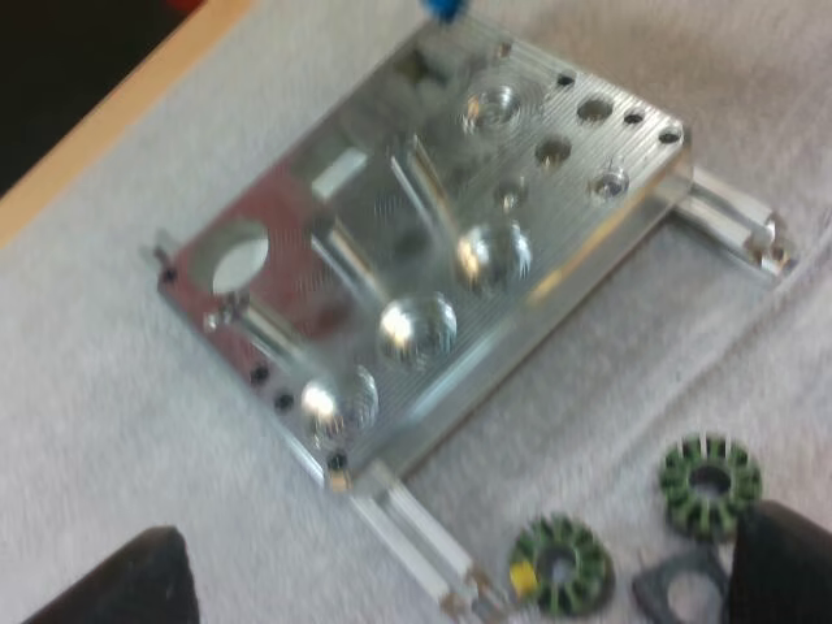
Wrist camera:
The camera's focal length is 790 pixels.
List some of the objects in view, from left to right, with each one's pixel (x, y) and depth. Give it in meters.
- silver metal plate: [377, 281], 0.402 m
- green black ring: [592, 581], 0.324 m
- green black ring: [727, 467], 0.328 m

